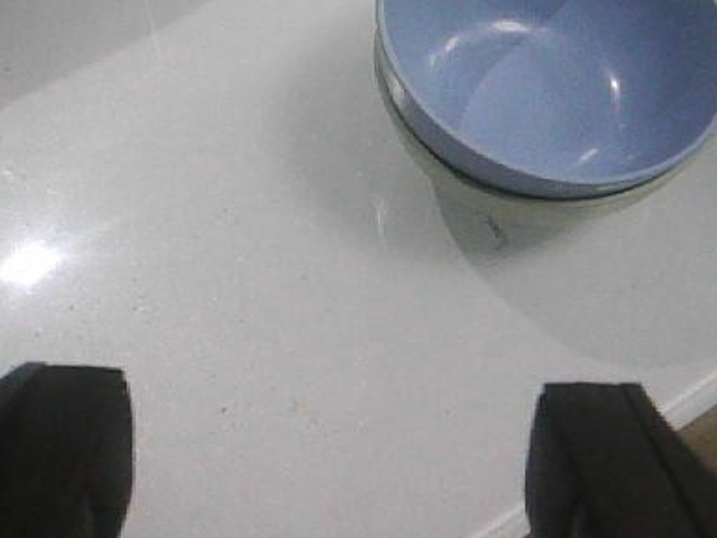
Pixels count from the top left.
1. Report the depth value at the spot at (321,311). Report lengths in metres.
0.366m
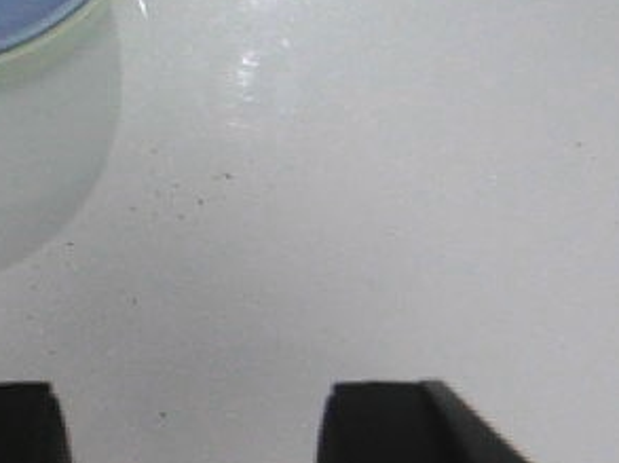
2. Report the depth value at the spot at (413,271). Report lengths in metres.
0.351m
